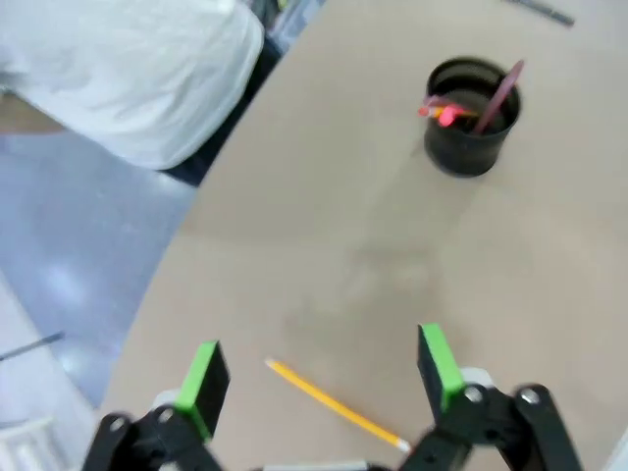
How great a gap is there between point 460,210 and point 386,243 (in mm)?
85

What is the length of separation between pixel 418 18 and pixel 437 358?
0.441 m

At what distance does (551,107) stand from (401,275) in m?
0.268

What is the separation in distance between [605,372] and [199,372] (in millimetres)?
396

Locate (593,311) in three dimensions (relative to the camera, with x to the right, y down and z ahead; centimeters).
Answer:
(29.0, 7.1, 28.9)

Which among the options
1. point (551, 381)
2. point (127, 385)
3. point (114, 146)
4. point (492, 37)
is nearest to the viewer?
point (551, 381)

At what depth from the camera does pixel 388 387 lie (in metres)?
0.335

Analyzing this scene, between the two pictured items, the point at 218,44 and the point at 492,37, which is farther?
the point at 218,44

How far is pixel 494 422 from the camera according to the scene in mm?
85

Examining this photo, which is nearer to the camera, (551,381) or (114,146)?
(551,381)

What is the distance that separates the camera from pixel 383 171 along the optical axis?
14.54 inches

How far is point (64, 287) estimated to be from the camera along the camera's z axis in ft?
5.644

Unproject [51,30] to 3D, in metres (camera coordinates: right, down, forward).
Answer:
(-0.301, -0.242, 0.270)

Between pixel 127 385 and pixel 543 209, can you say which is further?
pixel 127 385

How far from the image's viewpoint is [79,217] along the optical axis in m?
1.748

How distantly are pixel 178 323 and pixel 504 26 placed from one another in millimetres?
565

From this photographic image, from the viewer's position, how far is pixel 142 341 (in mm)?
416

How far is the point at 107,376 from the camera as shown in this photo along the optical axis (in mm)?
1552

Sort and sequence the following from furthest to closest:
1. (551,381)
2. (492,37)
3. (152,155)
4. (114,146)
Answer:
(152,155), (114,146), (492,37), (551,381)

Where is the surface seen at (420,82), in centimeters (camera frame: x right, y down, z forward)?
(12.1, -18.7, 37.4)

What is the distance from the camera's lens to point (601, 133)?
30.9 centimetres

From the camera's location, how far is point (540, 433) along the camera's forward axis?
2.86 inches

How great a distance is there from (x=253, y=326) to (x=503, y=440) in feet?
1.058
